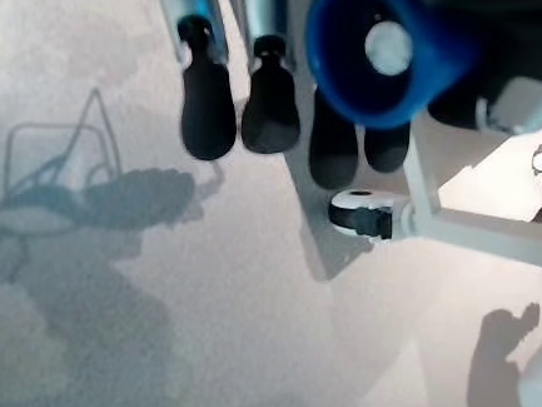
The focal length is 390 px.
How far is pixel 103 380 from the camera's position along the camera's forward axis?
522 millimetres

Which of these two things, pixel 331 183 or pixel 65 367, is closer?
pixel 331 183

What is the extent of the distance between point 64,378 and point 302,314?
0.321m

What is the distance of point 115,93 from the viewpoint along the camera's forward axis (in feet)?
1.615

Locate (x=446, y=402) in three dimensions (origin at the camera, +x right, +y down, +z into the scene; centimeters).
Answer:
(38.2, 43.5, 82.5)

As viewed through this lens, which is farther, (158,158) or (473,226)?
(158,158)

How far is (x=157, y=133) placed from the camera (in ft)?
1.694

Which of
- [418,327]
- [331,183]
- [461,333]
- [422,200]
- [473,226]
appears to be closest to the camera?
[331,183]

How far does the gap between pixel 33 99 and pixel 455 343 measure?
0.860 m

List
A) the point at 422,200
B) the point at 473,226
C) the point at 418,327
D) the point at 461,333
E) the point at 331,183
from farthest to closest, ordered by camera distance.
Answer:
the point at 461,333 → the point at 418,327 → the point at 422,200 → the point at 473,226 → the point at 331,183

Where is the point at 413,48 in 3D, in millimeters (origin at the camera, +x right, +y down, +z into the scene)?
(26, -29, 70)

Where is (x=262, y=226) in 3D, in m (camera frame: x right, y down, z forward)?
(-0.013, 0.033, 0.591)

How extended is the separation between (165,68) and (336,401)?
1.951ft

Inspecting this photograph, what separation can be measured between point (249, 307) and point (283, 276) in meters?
0.068

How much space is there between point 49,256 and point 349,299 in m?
0.445

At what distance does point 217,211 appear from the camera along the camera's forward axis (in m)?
0.558

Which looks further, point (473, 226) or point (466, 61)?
point (473, 226)

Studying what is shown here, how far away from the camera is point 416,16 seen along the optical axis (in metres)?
0.067

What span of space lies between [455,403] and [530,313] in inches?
13.32

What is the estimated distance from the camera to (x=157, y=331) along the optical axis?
0.539m

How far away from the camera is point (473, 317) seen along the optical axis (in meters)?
0.848

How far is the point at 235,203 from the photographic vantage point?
0.570 metres

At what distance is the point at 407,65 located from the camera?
7.3 cm
